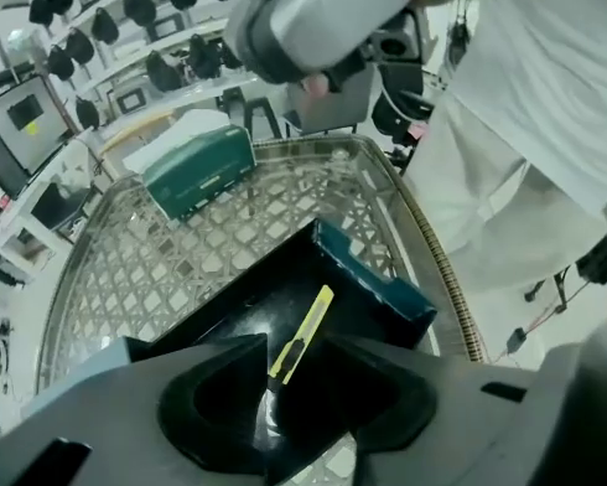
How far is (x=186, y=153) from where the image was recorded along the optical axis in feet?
0.679

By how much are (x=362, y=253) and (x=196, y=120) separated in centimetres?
30.0

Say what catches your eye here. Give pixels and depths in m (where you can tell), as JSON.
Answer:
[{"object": "teal wall", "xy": [387, 291], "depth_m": 0.162}, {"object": "slim yellow utility knife", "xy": [300, 332]}]

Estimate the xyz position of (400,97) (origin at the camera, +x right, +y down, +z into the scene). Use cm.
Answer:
(48.7, -71.5, 73.6)

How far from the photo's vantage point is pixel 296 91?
2.258 feet

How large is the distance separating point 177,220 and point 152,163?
0.096 meters

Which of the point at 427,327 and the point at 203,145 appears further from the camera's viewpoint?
the point at 203,145

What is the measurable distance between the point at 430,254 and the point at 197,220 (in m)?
0.325

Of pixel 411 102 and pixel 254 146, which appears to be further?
pixel 411 102

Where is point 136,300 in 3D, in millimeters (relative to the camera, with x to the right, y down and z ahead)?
(-216, 75, 186)

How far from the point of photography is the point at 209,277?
0.209 m

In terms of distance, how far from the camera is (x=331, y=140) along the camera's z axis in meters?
0.353

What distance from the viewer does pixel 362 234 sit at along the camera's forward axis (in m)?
0.240

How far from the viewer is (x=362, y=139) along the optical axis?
0.351 metres

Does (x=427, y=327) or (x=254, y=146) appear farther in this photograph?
(x=254, y=146)

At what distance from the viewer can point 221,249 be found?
23.0 cm

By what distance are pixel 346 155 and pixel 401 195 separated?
0.443 feet

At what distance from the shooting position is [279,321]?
16.8cm
